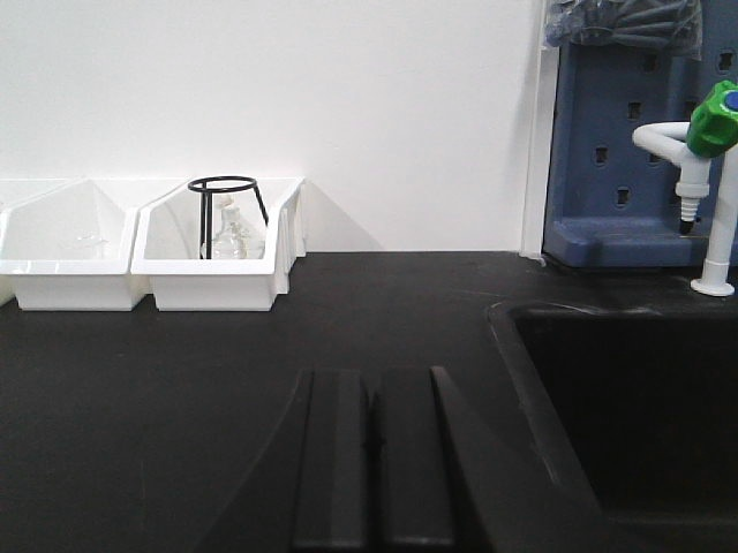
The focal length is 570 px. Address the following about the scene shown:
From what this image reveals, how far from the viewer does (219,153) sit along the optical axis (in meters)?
0.802

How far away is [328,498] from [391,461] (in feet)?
0.045

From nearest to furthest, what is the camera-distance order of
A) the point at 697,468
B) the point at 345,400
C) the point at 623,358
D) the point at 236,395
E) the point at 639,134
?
1. the point at 345,400
2. the point at 236,395
3. the point at 639,134
4. the point at 623,358
5. the point at 697,468

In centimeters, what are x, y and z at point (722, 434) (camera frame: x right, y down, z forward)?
(40.5, 20.3, 65.7)

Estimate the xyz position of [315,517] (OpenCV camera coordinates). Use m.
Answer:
(-0.007, 0.032, 0.071)

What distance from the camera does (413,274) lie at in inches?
29.23

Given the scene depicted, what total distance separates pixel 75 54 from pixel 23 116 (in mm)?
120

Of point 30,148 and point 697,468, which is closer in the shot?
point 697,468

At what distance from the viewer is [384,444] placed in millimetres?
90

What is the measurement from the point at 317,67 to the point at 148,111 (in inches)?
9.48

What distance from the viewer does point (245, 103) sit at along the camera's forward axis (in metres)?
0.776

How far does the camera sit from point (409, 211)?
32.28 inches

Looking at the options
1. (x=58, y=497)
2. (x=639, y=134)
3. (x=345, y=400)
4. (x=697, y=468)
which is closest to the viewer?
(x=345, y=400)

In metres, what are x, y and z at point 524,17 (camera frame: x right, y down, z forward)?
(0.198, -0.305, 0.730)

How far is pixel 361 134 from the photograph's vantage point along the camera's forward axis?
2.577 ft

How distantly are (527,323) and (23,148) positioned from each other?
720mm

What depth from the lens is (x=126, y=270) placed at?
611 millimetres

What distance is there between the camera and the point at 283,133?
0.789 metres

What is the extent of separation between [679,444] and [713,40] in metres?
0.483

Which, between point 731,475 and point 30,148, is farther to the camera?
point 30,148

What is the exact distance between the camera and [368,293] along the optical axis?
27.05 inches

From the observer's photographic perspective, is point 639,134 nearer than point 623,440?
Yes

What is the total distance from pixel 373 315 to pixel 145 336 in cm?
23.7
